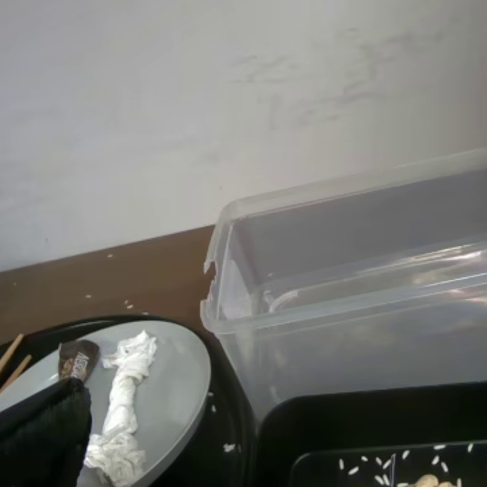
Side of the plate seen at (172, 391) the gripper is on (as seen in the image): right
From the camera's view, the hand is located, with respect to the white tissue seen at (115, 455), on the right.
